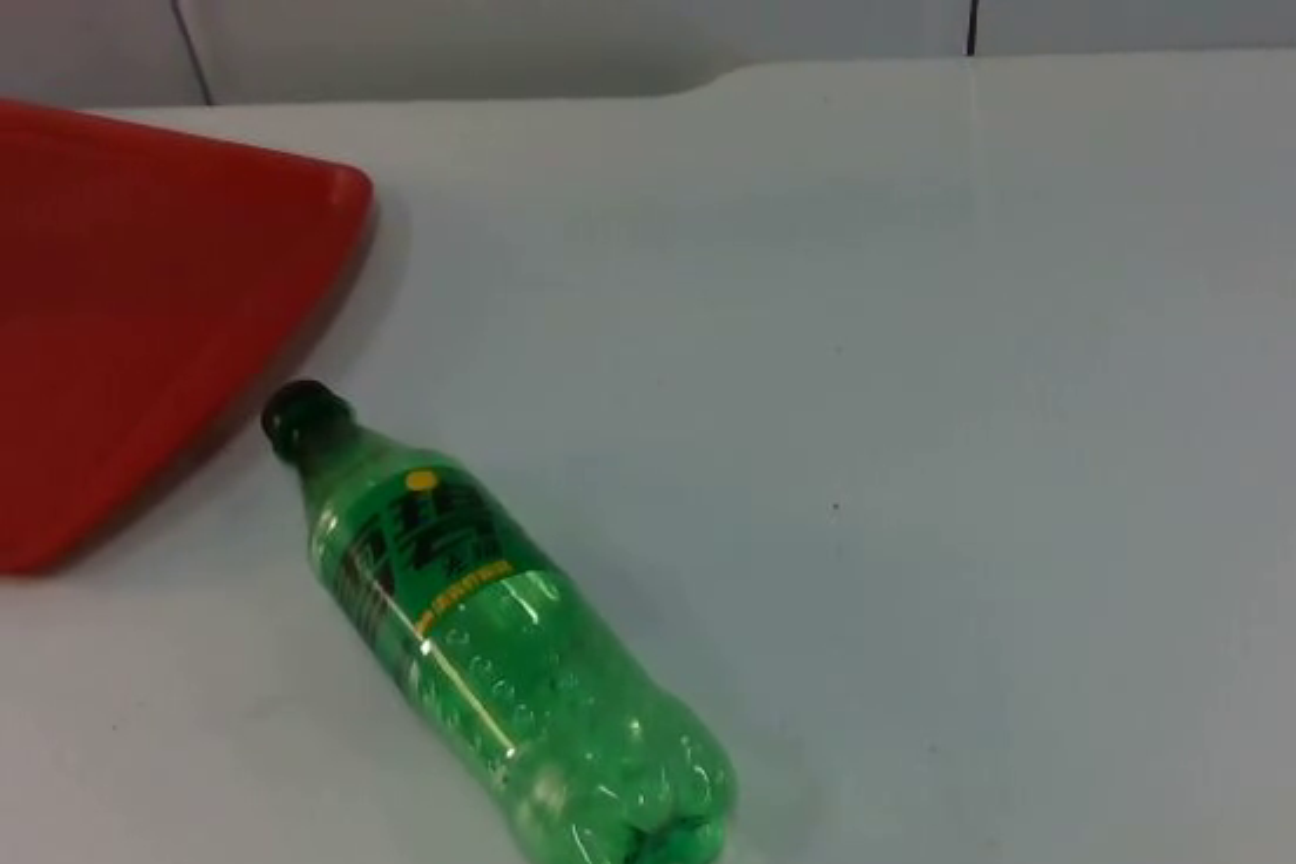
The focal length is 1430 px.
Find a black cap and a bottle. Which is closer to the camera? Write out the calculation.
Black cap: at (306, 407), depth ≈ 52.3 cm
Bottle: at (613, 783), depth ≈ 40.9 cm
Depths: 40.9 < 52.3
Answer: bottle
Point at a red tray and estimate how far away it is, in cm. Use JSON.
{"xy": [170, 257], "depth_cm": 63.6}
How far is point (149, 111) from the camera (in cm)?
72.3
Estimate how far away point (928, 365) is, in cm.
57.9
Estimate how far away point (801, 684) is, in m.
0.48
